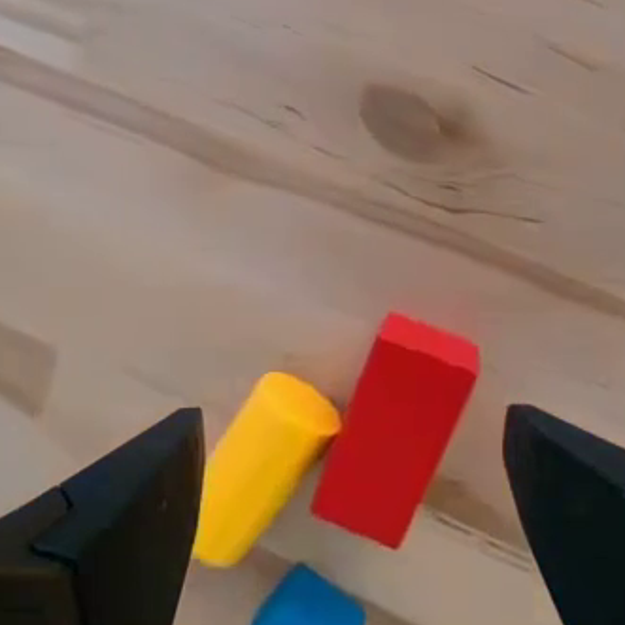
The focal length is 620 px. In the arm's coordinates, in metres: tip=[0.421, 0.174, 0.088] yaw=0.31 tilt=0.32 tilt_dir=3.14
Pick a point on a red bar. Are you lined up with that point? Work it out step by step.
Red bar: at (395, 429)
Going straight down, the gripper lands at: (411, 336)
Error right in the picture ≈ -0.003 m
Error up in the picture ≈ -0.026 m
Picture right, in the arm's axes = (cos(yaw), sin(yaw)) = (cos(0.31), sin(0.31)) = (0.952, 0.305)
Picture up, in the arm's axes = (-sin(yaw), cos(yaw)) = (-0.305, 0.952)
Move = error right × picture right + error up × picture up = -0.003 × (0.952, 0.305) + (-0.026) × (-0.305, 0.952) = (0.005, -0.026) m
New position = tip + move = (0.421, 0.174) + (0.005, -0.026) = (0.426, 0.148) m
Length of the move = √(0.005² + (-0.026)²) = 0.026 m
Lined up (within 0.02 m)? 0.026 ≥ 0.02, so no
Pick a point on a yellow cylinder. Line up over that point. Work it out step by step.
Yellow cylinder: at (259, 465)
Going straight down, the gripper lands at: (411, 336)
Error right in the picture ≈ -0.043 m
Error up in the picture ≈ -0.043 m
Picture right, in the arm's axes = (cos(yaw), sin(yaw)) = (cos(0.31), sin(0.31)) = (0.952, 0.305)
Picture up, in the arm's axes = (-sin(yaw), cos(yaw)) = (-0.305, 0.952)
Move = error right × picture right + error up × picture up = -0.043 × (0.952, 0.305) + (-0.043) × (-0.305, 0.952) = (-0.028, -0.054) m
New position = tip + move = (0.421, 0.174) + (-0.028, -0.054) = (0.393, 0.120) m
Length of the move = √((-0.028)² + (-0.054)²) = 0.061 m
Lined up before moving (within 0.02 m)? 0.061 ≥ 0.02, so no
